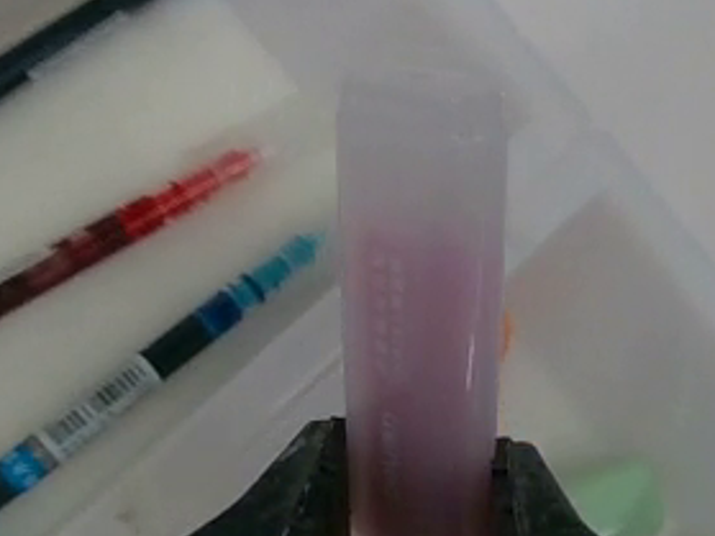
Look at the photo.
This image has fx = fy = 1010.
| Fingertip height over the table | 11.3 centimeters. |
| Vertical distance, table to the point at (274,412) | 7.5 centimeters. |
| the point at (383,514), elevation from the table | 11.6 centimeters. |
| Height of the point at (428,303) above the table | 13.4 centimeters. |
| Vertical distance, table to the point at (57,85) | 0.0 centimeters. |
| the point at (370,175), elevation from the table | 13.8 centimeters. |
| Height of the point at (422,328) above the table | 13.2 centimeters. |
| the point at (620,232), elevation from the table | 7.1 centimeters. |
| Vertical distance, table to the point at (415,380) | 12.9 centimeters. |
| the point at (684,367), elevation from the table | 5.7 centimeters. |
